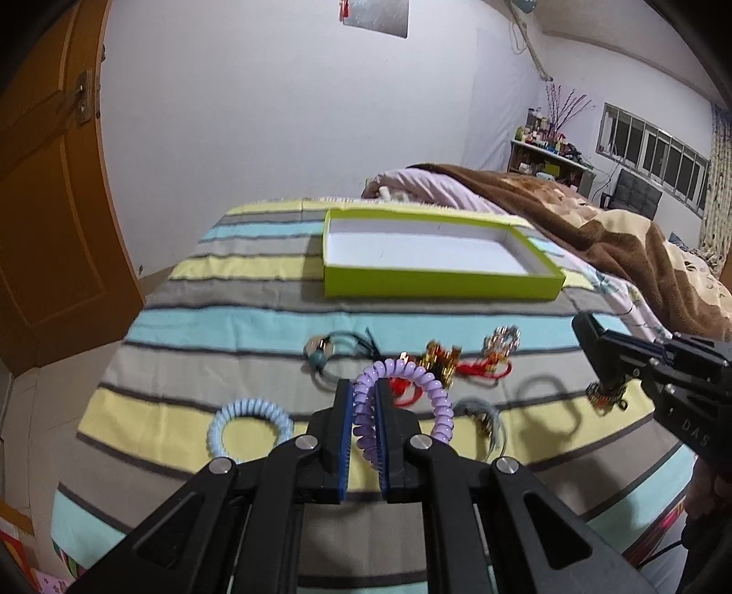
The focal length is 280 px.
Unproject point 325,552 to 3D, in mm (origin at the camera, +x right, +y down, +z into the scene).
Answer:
(-18, 119, 103)

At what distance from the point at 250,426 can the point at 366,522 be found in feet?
0.299

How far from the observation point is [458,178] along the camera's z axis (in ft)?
2.246

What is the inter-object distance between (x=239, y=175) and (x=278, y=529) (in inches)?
51.47

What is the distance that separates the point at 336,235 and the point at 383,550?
1.132 feet

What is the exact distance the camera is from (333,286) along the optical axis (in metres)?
0.250

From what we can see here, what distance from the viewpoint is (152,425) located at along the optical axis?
14.2 centimetres

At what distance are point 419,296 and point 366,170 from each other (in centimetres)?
134.3

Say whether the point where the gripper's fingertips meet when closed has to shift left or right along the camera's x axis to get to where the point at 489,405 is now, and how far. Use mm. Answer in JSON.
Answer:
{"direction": "right", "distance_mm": 85}

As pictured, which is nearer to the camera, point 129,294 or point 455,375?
point 455,375

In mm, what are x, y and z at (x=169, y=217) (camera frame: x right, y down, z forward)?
(-838, -424, 966)

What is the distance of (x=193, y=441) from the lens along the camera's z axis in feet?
0.462

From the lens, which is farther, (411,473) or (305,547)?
(305,547)

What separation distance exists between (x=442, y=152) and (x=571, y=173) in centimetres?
127.4

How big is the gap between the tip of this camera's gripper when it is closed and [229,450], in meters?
0.093

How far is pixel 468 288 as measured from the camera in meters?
0.261

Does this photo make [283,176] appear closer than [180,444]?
No

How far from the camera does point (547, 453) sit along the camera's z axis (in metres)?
0.145

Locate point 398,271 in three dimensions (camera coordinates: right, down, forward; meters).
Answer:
(0.032, -0.038, 0.242)

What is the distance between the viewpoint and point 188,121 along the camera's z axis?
769 millimetres

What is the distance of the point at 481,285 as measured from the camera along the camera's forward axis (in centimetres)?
26.0

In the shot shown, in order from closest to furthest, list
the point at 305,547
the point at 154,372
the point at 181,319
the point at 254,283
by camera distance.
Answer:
the point at 305,547 < the point at 154,372 < the point at 181,319 < the point at 254,283

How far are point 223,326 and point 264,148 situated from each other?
3.743ft

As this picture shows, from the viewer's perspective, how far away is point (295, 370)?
0.638 feet

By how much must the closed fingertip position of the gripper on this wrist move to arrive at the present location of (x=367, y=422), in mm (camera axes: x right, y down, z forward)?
(2, 9, -21)

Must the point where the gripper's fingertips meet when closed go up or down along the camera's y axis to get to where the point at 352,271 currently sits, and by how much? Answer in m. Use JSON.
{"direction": "up", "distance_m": 0.071}

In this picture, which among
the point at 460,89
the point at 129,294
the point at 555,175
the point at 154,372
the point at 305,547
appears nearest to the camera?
the point at 305,547
